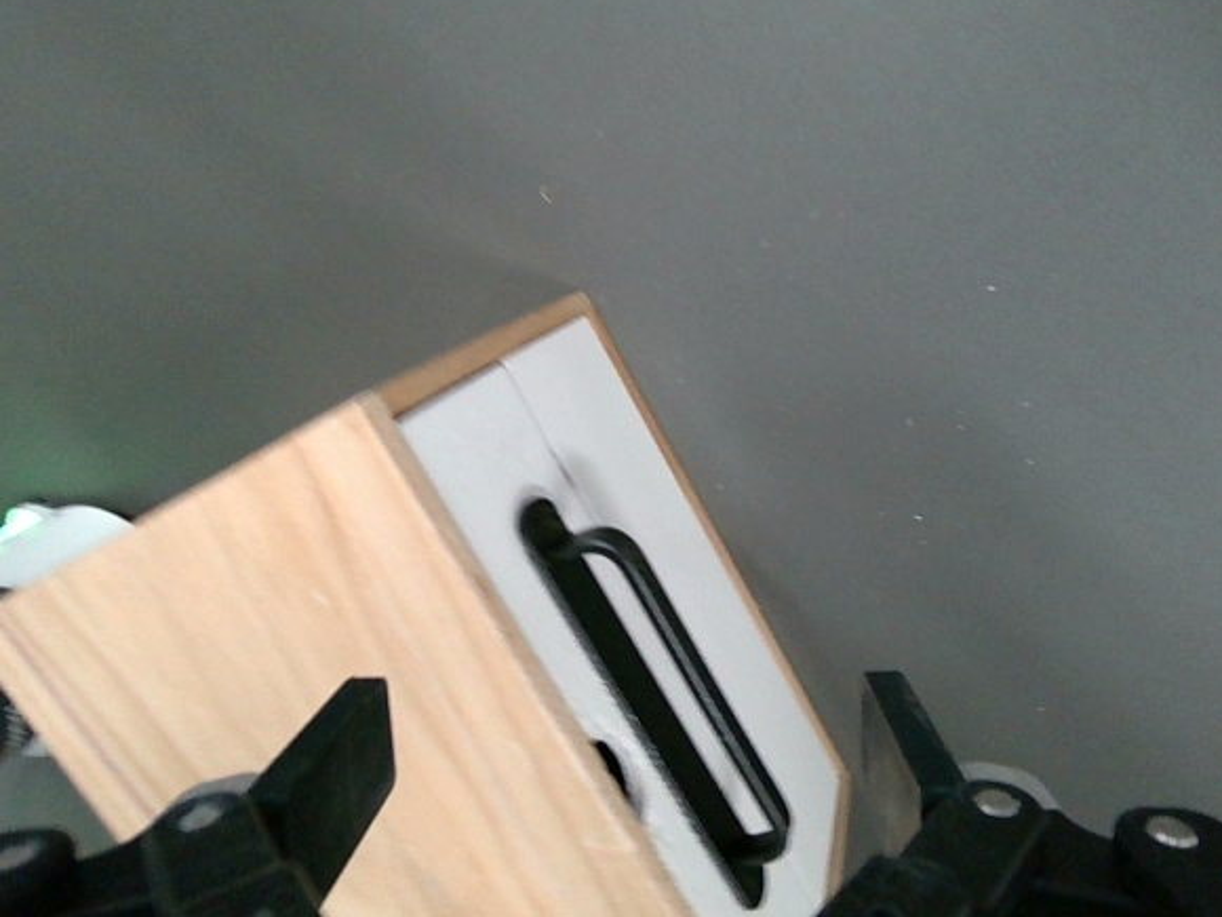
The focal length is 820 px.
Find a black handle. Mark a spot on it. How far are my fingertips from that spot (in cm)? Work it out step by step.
Where the fingertips would meet: at (629, 728), depth ≈ 16.4 cm
Black handle: at (742, 852), depth ≈ 34.6 cm
Forward = object depth - fingertip depth = 34.6 - 16.4 = 18.2 cm
Right of the fingertips ≈ 3.7 cm
Down from the fingertips ≈ 12.2 cm
Total distance = √(forward² + right² + down²) = √(18.2² + 3.7² + 12.2²) = 22.2 cm
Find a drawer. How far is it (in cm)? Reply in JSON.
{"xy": [544, 422], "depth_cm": 36.5}
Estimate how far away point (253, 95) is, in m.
0.474
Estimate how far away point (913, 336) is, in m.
0.424
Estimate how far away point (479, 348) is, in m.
0.344
